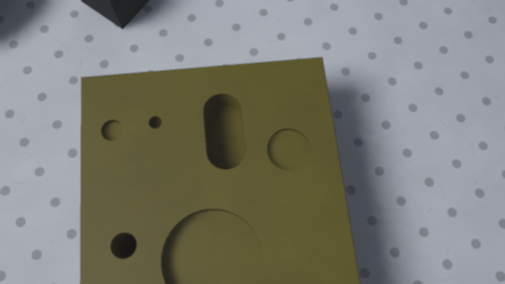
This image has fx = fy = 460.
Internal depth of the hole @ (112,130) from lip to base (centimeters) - 0.4 cm
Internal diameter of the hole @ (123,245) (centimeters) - 1.3 cm
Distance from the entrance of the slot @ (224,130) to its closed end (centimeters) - 1.7 cm
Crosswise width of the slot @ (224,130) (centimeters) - 2.0 cm
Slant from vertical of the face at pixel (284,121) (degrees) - 90 degrees
